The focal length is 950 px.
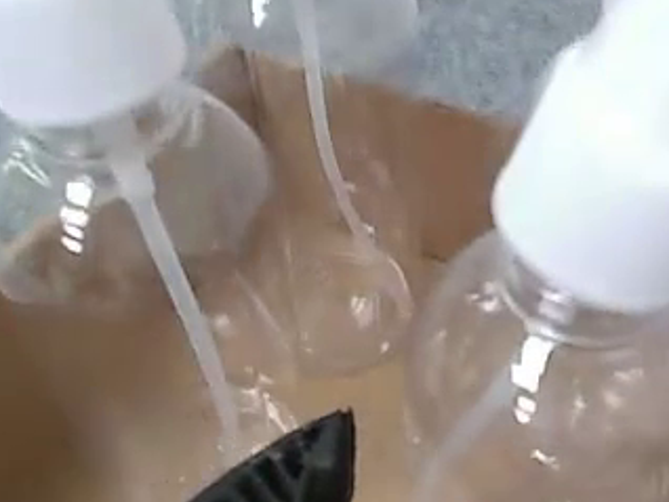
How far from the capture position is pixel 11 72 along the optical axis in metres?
0.14

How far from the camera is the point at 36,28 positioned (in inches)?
5.28

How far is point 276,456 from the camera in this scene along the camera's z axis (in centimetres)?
11.7

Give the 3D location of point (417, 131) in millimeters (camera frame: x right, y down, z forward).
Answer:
(21, -30, 240)

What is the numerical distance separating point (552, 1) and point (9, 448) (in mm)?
260

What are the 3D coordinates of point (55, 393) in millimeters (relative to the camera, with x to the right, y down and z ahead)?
(-66, 34, 238)

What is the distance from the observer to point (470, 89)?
0.34 m

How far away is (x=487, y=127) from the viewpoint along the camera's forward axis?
0.770ft

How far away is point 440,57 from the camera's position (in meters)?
0.35

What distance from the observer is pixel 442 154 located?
9.68 inches

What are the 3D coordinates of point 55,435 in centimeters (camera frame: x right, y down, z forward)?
(-6.7, 4.5, 24.2)

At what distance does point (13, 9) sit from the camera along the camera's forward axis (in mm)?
132

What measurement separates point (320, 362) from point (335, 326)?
0.01 m

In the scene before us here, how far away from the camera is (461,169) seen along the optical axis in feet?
0.81
